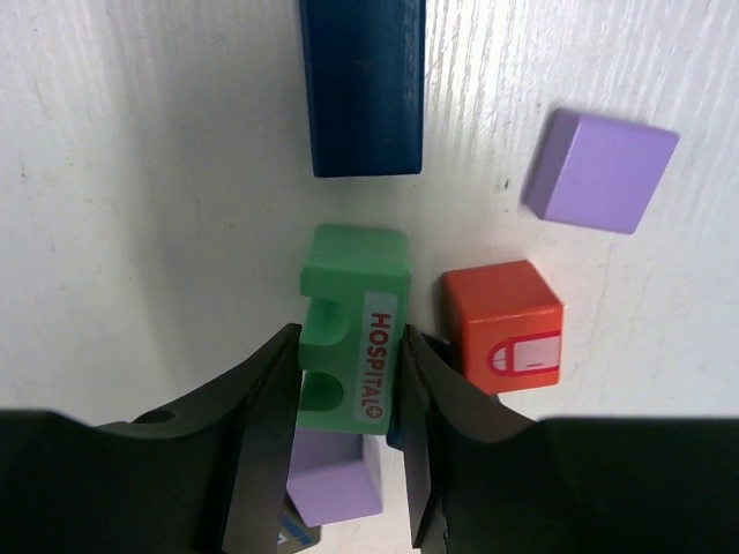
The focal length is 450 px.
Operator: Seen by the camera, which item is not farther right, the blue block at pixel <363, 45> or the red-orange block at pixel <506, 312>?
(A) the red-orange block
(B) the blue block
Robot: B
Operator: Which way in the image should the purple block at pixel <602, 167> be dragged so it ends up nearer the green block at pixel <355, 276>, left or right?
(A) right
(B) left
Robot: B
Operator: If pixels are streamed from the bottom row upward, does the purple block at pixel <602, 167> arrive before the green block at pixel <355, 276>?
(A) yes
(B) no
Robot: B
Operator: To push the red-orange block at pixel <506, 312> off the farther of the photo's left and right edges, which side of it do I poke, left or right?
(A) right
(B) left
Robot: A
